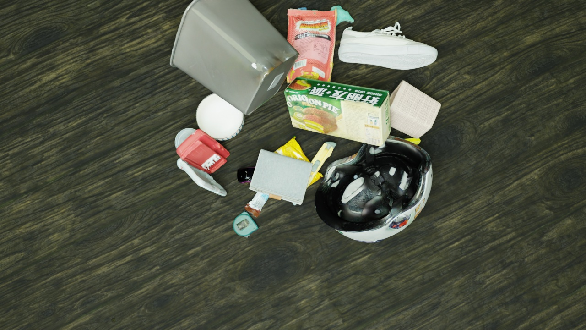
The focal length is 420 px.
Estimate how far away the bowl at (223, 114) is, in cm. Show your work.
Endpoints: (199, 104), (239, 132)
Physical size ≈ 12.1 cm
Size in pixels = √((239 - 199)² + (132 - 104)²) = 49 px
Distance from the camera = focal length · physical size / size in pixels = 420 · 12.1 / 49 = 103.7 cm
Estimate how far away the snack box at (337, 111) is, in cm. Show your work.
Endpoints: (286, 103), (390, 119)
Physical size ≈ 24.2 cm
Size in pixels = √((390 - 286)² + (119 - 103)²) = 105 px
Distance from the camera = focal length · physical size / size in pixels = 420 · 24.2 / 105 = 96.8 cm
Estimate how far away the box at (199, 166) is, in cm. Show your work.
Endpoints: (174, 143), (226, 192)
Physical size ≈ 16.0 cm
Size in pixels = √((226 - 174)² + (192 - 143)²) = 71 px
Distance from the camera = focal length · physical size / size in pixels = 420 · 16.0 / 71 = 94.6 cm
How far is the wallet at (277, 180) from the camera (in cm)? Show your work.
Endpoints: (254, 170), (307, 186)
Physical size ≈ 13.1 cm
Size in pixels = √((307 - 254)² + (186 - 170)²) = 55 px
Distance from the camera = focal length · physical size / size in pixels = 420 · 13.1 / 55 = 100.0 cm
